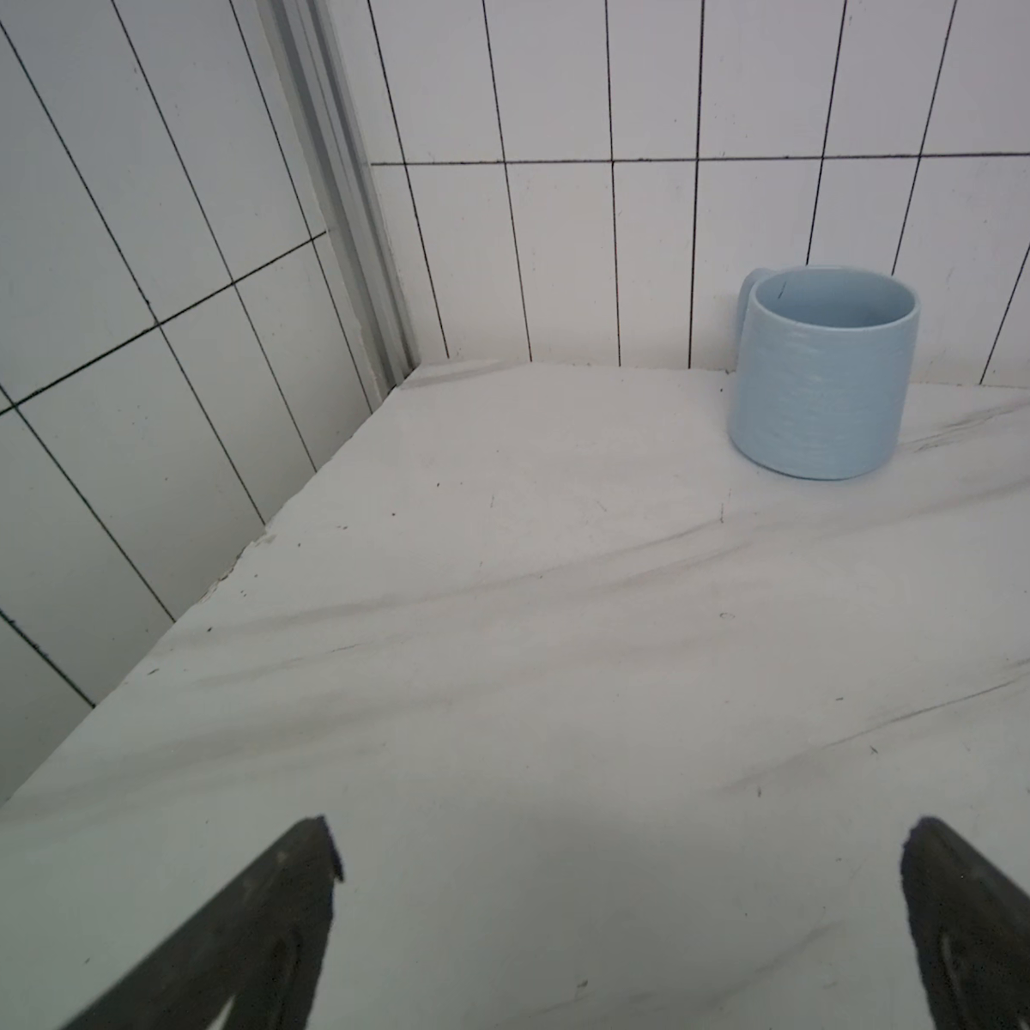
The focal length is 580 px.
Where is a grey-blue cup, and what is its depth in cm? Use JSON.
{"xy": [834, 341], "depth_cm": 29.1}
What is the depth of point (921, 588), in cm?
26.3
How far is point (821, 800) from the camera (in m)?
0.197
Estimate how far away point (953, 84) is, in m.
0.336
